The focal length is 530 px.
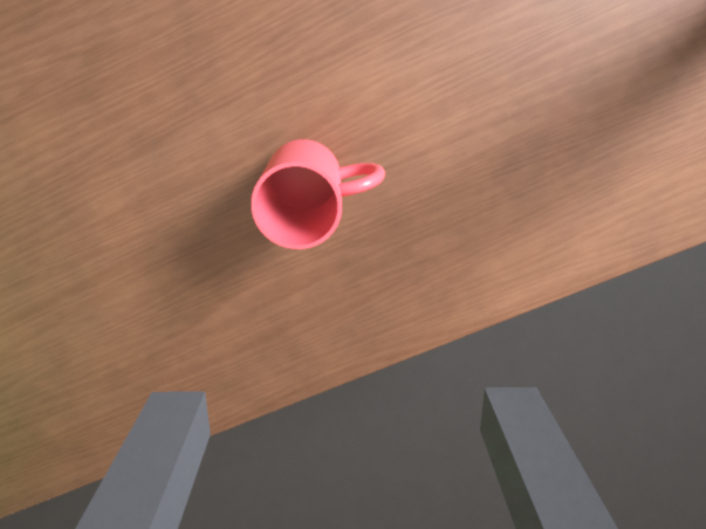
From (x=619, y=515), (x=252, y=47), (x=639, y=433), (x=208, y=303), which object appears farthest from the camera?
(x=619, y=515)

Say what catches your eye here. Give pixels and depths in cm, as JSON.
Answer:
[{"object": "mug", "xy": [306, 194], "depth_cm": 47.9}]

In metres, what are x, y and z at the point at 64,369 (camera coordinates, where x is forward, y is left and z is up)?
(0.545, 0.298, -0.108)

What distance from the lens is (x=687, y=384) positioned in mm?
1333

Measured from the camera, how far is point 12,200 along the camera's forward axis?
0.476 metres

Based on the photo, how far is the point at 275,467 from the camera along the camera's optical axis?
1.391 m

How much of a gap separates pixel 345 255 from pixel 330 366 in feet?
0.417

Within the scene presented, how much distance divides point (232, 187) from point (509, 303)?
11.63 inches

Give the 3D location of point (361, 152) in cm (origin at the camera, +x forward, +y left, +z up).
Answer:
(47.0, -0.7, 10.0)

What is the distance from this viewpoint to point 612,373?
131.3cm

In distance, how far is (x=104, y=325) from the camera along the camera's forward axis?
528 millimetres

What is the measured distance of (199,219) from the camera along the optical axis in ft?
1.603

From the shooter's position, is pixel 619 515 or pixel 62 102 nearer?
pixel 62 102

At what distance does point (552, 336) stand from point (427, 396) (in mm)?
335

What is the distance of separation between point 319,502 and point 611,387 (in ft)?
2.718

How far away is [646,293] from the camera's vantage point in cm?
122.9

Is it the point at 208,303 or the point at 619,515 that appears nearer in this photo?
the point at 208,303

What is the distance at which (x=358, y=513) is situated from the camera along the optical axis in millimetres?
1464
